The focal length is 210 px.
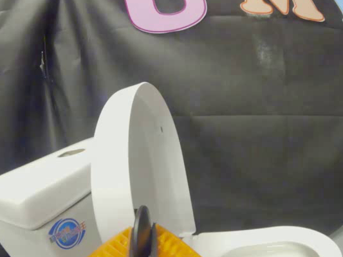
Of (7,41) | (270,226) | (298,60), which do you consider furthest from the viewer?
(270,226)

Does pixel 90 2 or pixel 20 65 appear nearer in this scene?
pixel 20 65

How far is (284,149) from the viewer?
2.040 ft

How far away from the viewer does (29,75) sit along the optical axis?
19.52 inches

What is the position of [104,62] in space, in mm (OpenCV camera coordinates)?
(-222, -269, 671)

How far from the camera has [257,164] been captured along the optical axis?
64.6 centimetres

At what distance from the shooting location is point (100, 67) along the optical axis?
0.67 meters

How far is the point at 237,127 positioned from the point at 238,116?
0.144 feet

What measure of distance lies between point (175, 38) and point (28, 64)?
0.47 meters

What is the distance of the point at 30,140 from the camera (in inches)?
19.21

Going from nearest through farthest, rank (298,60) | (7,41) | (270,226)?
(7,41) < (298,60) < (270,226)

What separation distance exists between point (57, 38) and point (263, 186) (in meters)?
0.90

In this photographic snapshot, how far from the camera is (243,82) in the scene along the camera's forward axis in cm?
62.5

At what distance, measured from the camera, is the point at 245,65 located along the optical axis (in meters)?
0.61

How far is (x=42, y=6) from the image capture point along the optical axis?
0.49 meters

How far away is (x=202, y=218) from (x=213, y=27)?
2.506 ft

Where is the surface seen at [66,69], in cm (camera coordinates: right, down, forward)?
(-32.2, -22.6, 58.7)

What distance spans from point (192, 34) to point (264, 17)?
0.889 ft

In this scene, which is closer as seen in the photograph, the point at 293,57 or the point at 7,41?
the point at 7,41

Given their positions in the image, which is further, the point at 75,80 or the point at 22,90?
the point at 75,80

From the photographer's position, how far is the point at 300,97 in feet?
1.94

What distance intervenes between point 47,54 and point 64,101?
20.6 cm

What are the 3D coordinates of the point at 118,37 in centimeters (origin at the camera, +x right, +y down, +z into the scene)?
(-17.4, -37.8, 67.2)
